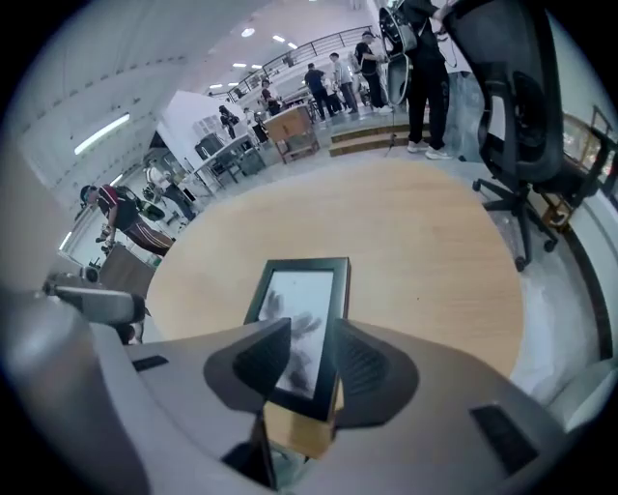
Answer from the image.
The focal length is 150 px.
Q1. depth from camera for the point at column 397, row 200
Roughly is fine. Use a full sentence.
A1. Relative to the camera, the point at column 397, row 200 sits at a depth of 8 inches.

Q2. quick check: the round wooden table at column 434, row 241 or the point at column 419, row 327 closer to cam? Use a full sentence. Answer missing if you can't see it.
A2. Of the two, the round wooden table at column 434, row 241 and the point at column 419, row 327, the one nearest the camera is the point at column 419, row 327.

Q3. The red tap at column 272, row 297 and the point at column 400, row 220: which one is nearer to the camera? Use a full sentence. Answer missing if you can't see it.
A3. missing

